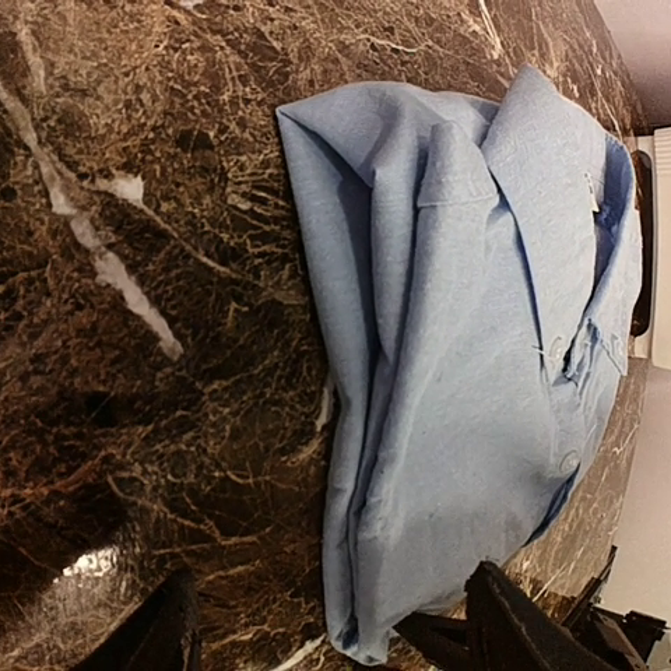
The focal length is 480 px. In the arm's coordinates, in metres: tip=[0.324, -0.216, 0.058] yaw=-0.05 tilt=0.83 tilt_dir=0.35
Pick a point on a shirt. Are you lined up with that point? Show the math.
Shirt: at (477, 287)
Going straight down, the gripper lands at: (219, 519)
Error right in the image ≈ 0.072 m
Error up in the image ≈ 0.062 m
Image right, in the arm's axes = (cos(yaw), sin(yaw)) = (cos(-0.05), sin(-0.05)) = (0.999, -0.050)
Image up, in the arm's axes = (-sin(yaw), cos(yaw)) = (0.050, 0.999)
Move = error right × image right + error up × image up = 0.072 × (0.999, -0.050) + 0.062 × (0.050, 0.999) = (0.075, 0.058) m
Target = tip + move = (0.324, -0.216) + (0.075, 0.058) = (0.399, -0.158) m
Distance to move = √(0.075² + 0.058²) = 0.095 m
Lined up (within 0.02 m)? 0.095 ≥ 0.02, so no
